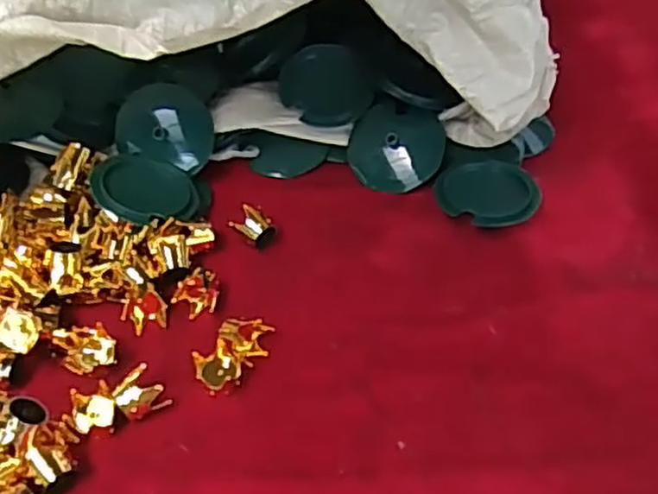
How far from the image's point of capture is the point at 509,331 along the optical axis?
1.417ft

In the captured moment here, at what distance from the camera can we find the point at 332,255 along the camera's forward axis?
0.480 meters

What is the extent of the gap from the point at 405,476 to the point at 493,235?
0.190 meters

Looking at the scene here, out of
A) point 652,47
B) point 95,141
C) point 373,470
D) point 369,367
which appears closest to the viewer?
point 373,470

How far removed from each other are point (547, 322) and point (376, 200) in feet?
0.519

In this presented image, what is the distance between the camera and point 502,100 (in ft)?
1.572

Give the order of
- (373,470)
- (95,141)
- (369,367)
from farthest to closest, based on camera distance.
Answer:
1. (95,141)
2. (369,367)
3. (373,470)

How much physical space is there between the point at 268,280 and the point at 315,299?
1.46 inches

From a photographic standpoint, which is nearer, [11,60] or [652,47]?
[11,60]

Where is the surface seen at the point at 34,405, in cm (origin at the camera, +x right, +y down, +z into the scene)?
(-15.8, 8.5, 37.0)

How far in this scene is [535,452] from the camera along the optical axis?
0.376m

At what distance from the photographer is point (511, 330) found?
432mm

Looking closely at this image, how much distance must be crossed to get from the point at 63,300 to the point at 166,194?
102 mm

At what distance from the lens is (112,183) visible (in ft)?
1.609

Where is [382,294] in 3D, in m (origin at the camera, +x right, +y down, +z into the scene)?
(0.035, 0.031, 0.453)

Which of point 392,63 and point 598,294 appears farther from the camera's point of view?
point 392,63

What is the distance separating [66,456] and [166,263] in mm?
141

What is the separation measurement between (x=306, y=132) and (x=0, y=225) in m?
0.236

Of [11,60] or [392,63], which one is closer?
[11,60]

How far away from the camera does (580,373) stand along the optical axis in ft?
1.337

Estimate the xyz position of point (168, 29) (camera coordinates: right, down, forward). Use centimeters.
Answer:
(-10.8, -14.6, 46.4)

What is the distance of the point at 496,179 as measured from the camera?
507mm

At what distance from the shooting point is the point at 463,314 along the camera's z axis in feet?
1.449
